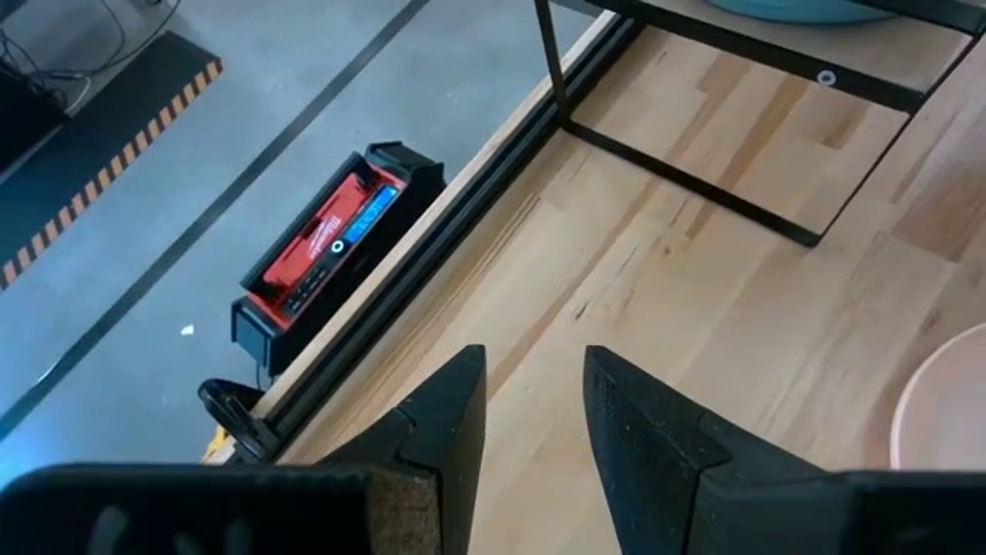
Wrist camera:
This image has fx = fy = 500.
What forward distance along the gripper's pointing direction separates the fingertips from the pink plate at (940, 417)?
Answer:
13.2cm
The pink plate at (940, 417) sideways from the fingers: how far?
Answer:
23.2cm right
